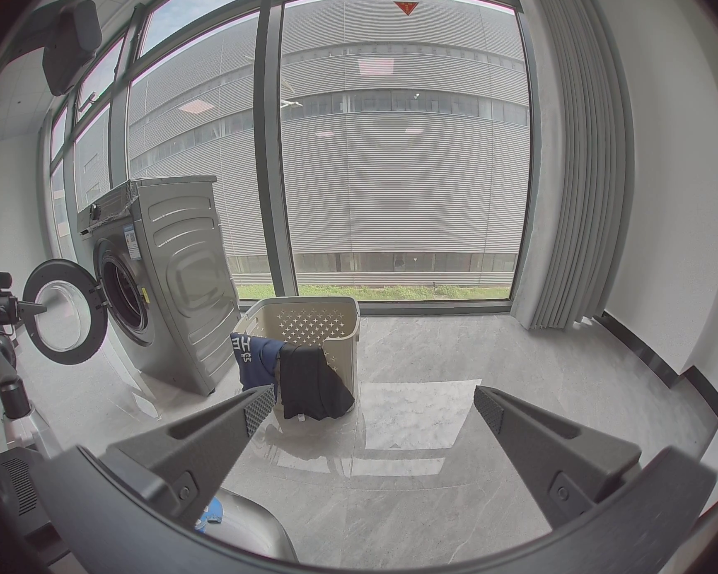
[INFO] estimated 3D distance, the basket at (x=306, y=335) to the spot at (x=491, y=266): 112.9 cm.
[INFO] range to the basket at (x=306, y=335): 83.0 cm.
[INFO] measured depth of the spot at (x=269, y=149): 90.7 cm.
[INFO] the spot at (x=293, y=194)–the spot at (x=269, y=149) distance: 27.7 cm.
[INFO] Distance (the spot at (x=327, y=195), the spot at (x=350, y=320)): 71.8 cm.
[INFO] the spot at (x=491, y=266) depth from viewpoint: 118.4 cm.
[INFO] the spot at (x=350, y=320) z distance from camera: 76.8 cm.
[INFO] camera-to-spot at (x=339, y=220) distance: 116.0 cm.
